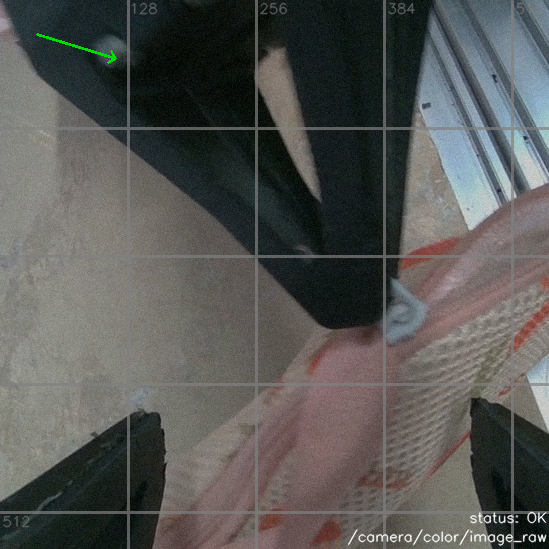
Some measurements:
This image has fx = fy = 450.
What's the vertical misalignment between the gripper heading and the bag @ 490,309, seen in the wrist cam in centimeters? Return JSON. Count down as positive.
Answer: {"down_cm": -2.5}
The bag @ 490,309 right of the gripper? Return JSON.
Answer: {"value": true}
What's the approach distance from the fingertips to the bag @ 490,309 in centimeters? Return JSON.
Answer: {"value_cm": 1.0}
